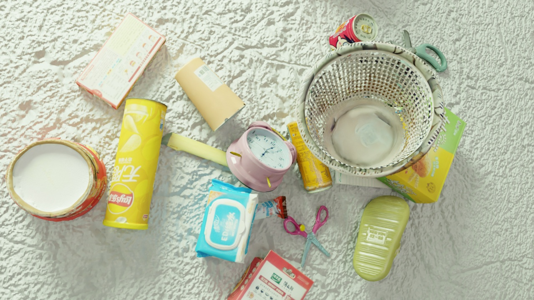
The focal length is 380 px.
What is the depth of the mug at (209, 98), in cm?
69.4
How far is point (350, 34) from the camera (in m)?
0.769
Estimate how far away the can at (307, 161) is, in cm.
76.3
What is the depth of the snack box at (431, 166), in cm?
83.6
